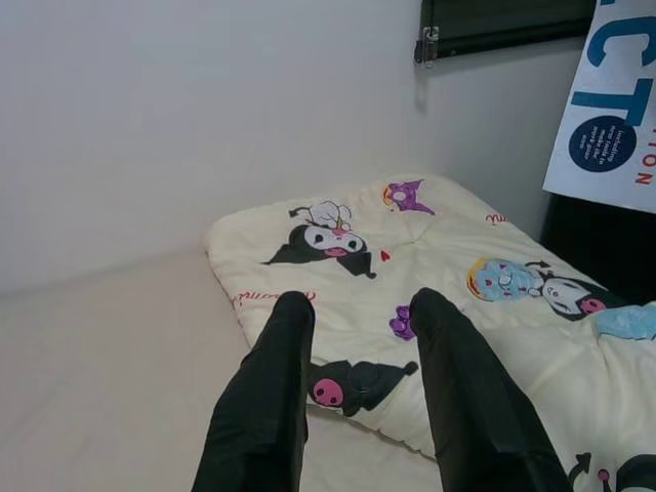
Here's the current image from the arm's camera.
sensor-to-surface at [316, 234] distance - 859 mm
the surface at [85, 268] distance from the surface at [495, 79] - 1026 mm
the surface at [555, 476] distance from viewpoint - 61 mm
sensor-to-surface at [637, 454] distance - 420 mm
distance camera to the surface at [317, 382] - 533 mm
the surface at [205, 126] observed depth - 811 mm
